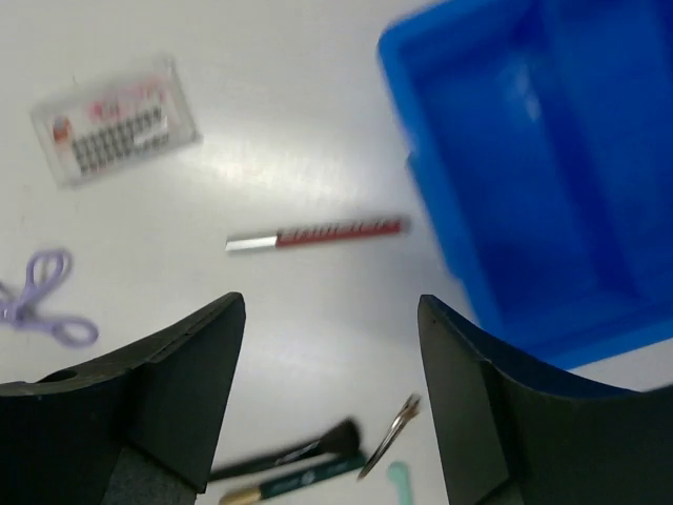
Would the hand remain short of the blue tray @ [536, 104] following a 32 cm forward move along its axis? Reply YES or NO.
NO

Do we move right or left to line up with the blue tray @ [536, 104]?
right

